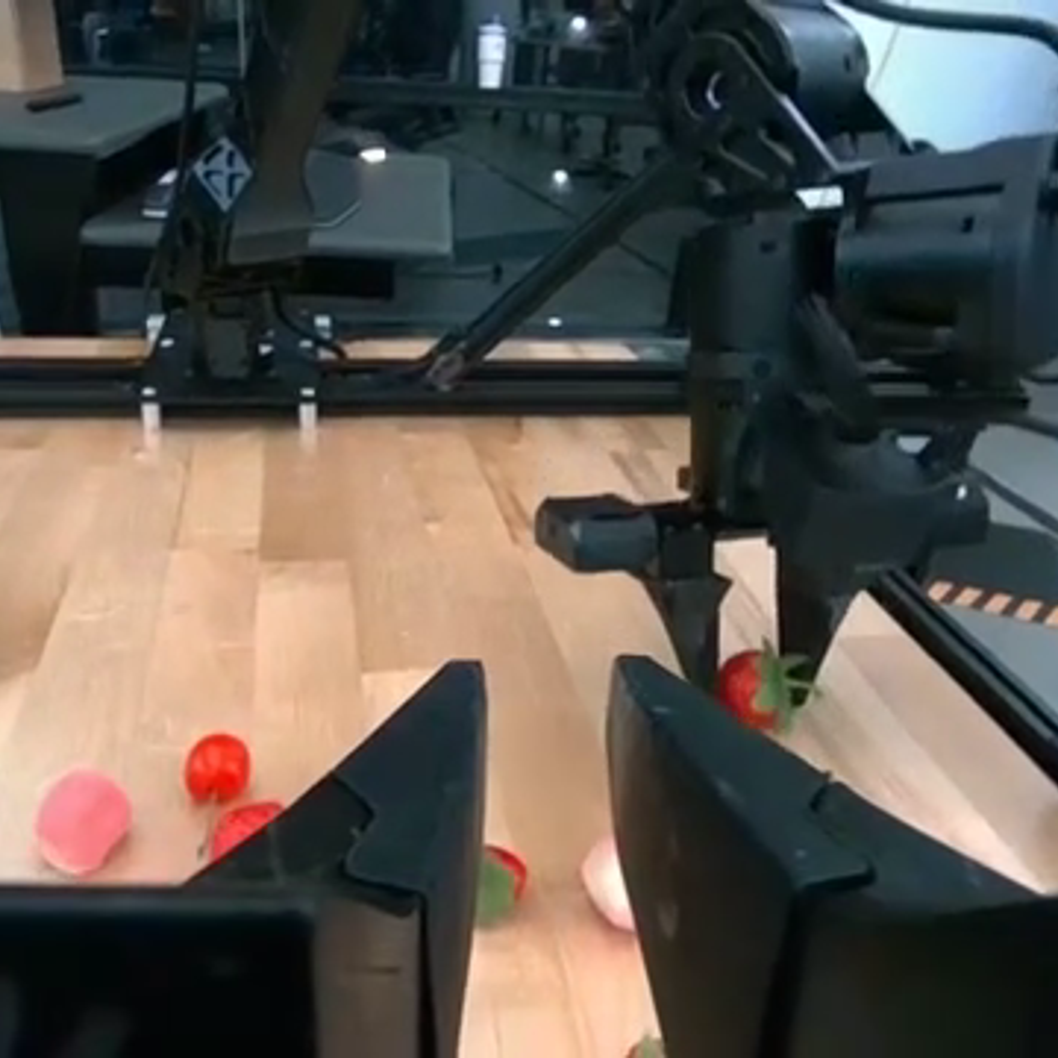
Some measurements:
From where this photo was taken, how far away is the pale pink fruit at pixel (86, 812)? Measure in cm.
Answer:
31.5 cm, roughly.
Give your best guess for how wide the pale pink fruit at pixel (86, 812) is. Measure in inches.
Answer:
I'd estimate 1.2 in.
